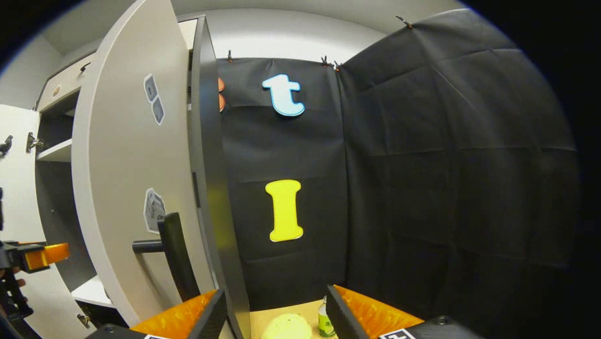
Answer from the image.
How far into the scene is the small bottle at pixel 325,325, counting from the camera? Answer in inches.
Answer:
19.4 in.
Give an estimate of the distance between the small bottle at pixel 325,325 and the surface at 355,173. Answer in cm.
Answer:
80.5 cm.
